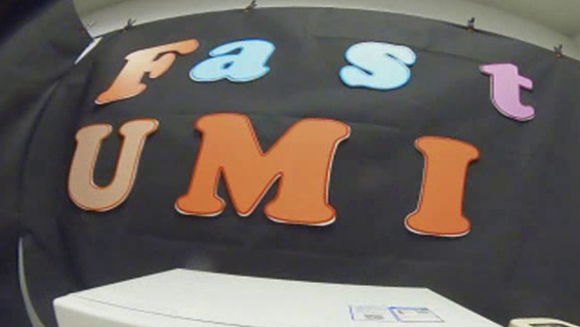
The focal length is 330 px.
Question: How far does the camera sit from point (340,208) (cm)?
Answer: About 67.7 centimeters.

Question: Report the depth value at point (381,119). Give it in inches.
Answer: About 28.7 inches.

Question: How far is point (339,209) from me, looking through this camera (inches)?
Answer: About 26.6 inches.

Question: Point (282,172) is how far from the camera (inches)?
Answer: About 28.3 inches.

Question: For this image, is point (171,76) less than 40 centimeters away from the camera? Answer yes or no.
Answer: No.

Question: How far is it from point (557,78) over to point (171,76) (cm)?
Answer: About 113.0 centimeters.

